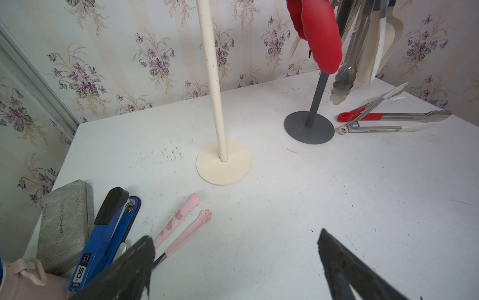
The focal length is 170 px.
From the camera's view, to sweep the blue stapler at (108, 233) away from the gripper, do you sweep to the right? No.
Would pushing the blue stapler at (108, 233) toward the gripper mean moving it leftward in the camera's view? No.
